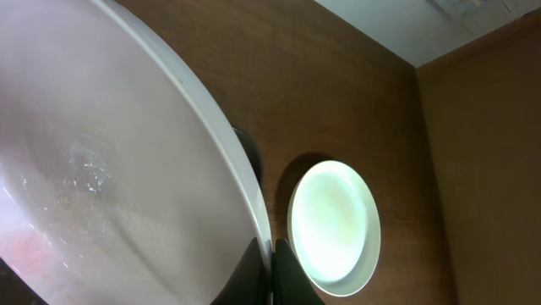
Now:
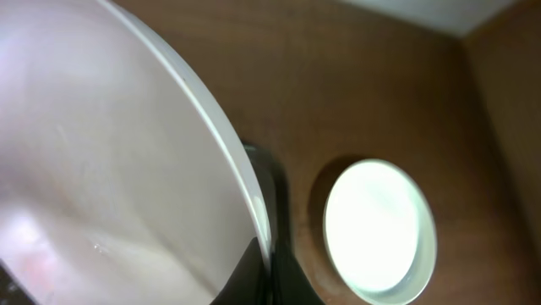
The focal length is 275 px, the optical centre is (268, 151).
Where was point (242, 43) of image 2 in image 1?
[231, 25]
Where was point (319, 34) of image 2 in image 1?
[302, 34]
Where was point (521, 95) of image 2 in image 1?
[455, 126]
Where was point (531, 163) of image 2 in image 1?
[455, 184]
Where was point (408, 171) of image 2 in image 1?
[363, 176]
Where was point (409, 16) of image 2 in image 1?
[379, 39]
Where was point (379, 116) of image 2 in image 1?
[345, 122]
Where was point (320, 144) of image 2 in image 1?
[293, 138]
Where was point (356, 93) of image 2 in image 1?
[328, 97]
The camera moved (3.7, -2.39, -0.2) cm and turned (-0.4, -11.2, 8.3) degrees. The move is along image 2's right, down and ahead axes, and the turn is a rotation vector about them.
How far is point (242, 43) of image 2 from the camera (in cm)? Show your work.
In image 1: (231, 25)
Lens distortion: small
Without the rotation = (231, 25) rotated by (0.4, 11.2, -8.3) degrees = (267, 27)
Shift in x = 267 - 242 = 25 px
Pixels from centre = 267 - 268 = -1 px
Depth = (focal length × move right - pixels from centre × move ahead) / shift = (275 × 3.7 - (-1) × (-0.2)) / 25 = (1017.5 - 0.2) / 25 = 1017.3 / 25 = 40.7 cm
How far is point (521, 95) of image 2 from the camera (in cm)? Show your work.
In image 1: (455, 126)
Lens distortion: small
Without the rotation = (455, 126) rotated by (0.4, 11.2, -8.3) degrees = (540, 84)
Shift in x = 540 - 521 = 19 px
Pixels from centre = 540 - 268 = 272 px
Depth = (focal length × move right - pixels from centre × move ahead) / shift = (275 × 3.7 - 272 × (-0.2)) / 19 = (1017.5 - (-54.4)) / 19 = 1071.9 / 19 = 56.4 cm
